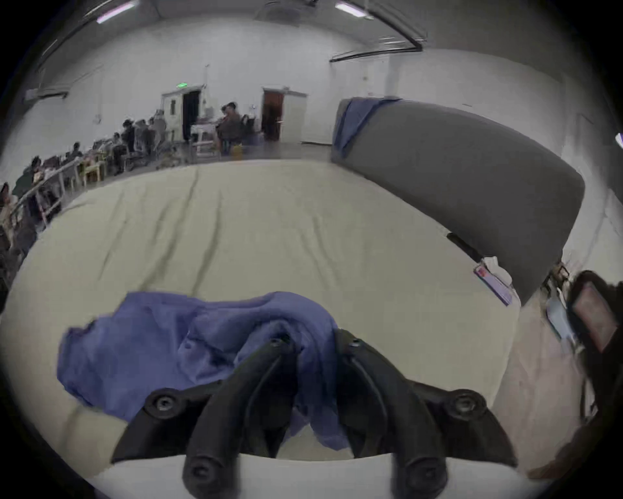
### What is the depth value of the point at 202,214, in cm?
Somewhere near 42.2 cm.

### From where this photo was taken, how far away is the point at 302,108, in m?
Close to 5.709 m.

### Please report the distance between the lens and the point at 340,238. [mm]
About 424 mm.

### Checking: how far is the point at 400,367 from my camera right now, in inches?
Somewhere near 8.0 in.

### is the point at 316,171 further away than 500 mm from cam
Yes.

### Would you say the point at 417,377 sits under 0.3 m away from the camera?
Yes.

